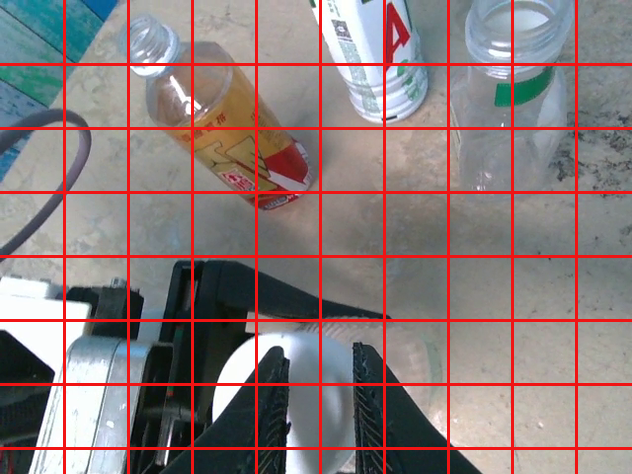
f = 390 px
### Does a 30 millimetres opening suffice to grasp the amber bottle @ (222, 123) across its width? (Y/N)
N

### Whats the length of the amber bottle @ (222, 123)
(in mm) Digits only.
177

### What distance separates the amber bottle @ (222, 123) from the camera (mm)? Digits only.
240

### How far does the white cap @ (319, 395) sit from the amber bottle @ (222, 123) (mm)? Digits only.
188

